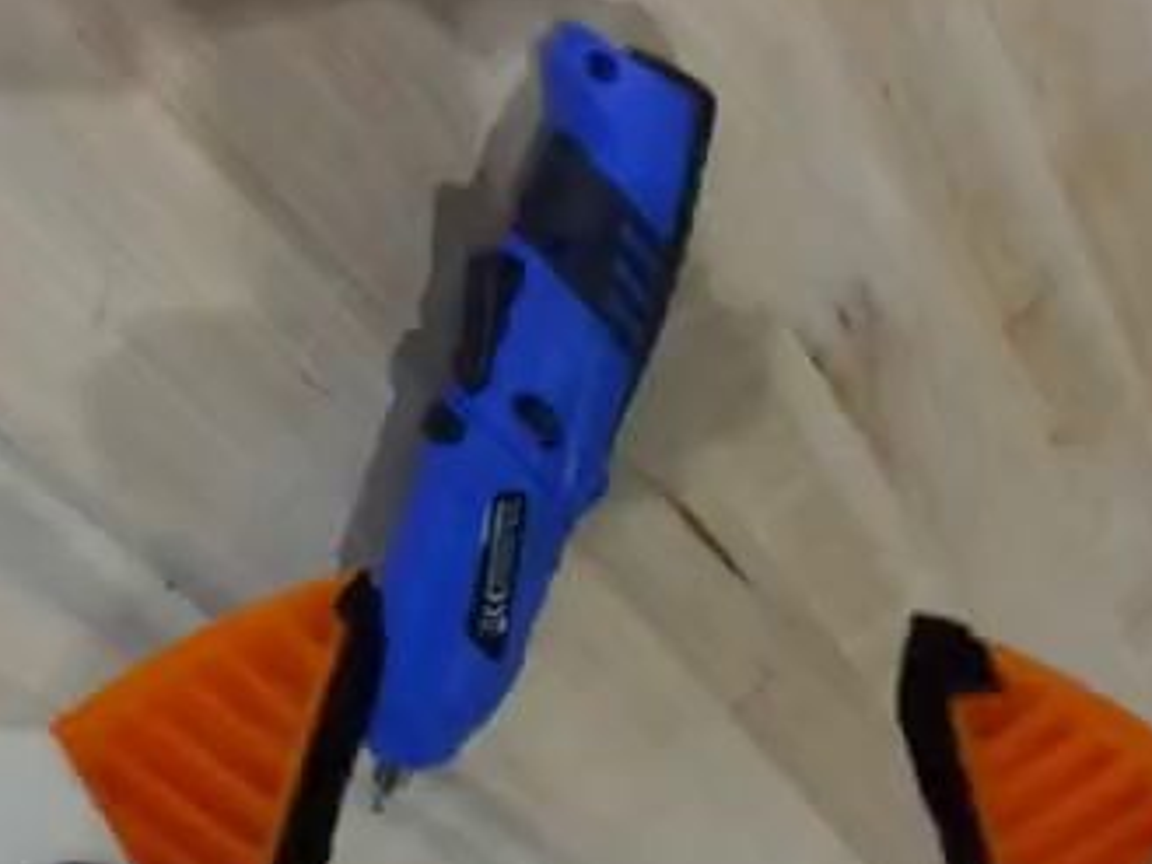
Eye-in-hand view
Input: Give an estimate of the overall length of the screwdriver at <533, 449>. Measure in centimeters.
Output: My estimate is 19.9 cm.
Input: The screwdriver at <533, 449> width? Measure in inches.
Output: I'd estimate 1.8 in.
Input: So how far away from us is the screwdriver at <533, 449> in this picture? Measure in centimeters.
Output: Its depth is about 32.0 cm.
